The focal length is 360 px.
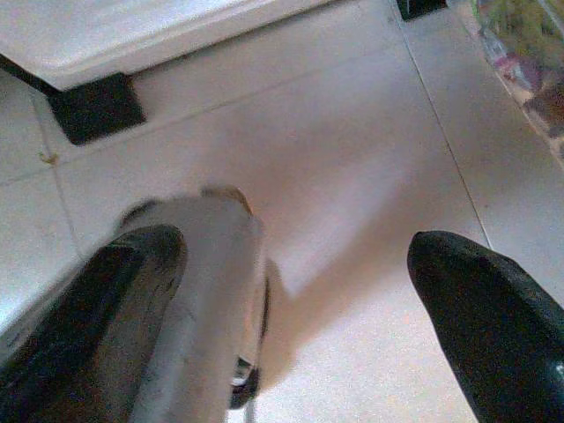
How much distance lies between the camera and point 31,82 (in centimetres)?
46.9

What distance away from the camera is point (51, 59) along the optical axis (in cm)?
45.3

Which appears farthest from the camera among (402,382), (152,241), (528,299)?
(402,382)

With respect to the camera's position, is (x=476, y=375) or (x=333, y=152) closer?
(x=476, y=375)

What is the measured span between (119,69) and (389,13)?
1.305ft

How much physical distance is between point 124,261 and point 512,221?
55.0 cm

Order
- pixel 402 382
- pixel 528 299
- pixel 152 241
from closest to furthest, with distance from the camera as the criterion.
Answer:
1. pixel 528 299
2. pixel 152 241
3. pixel 402 382

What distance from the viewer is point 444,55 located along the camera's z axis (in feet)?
1.665

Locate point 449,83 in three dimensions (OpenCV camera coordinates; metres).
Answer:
(0.243, -0.179, 0.506)

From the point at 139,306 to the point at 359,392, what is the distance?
0.503 meters

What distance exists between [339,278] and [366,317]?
0.217ft

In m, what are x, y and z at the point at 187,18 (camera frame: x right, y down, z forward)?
(-0.121, -0.246, 0.459)

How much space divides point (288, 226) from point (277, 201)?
1.60 inches

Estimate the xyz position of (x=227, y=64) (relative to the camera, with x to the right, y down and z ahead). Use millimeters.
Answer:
(-78, -212, 525)

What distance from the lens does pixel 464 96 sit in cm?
50.4

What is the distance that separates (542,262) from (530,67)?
258 millimetres

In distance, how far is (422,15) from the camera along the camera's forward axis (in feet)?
1.682

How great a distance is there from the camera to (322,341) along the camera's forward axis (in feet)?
1.645

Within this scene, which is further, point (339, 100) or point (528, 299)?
point (339, 100)

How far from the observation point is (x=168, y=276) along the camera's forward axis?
0.092m

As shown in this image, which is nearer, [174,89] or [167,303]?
[167,303]

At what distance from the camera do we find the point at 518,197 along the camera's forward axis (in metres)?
0.494

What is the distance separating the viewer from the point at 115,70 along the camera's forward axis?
19.84 inches
